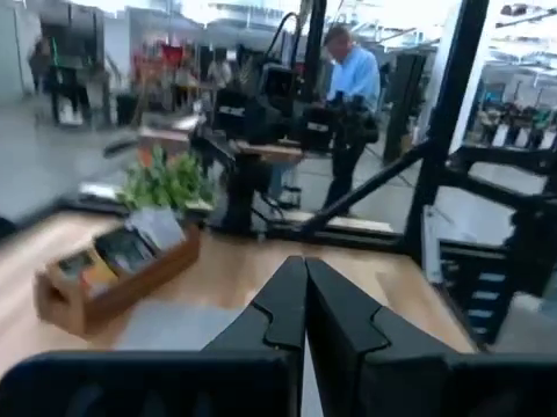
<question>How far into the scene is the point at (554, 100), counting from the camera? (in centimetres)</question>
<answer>Roughly 354.9 cm</answer>
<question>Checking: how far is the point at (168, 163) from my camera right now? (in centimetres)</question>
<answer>Roughly 67.7 cm</answer>
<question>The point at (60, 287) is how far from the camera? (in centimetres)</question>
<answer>Roughly 42.9 cm</answer>
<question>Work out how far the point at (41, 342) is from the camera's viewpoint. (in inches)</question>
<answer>Roughly 16.4 in</answer>
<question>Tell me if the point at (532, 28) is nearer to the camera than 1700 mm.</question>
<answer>Nope</answer>
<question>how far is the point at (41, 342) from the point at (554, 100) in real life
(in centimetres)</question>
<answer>Roughly 441.2 cm</answer>
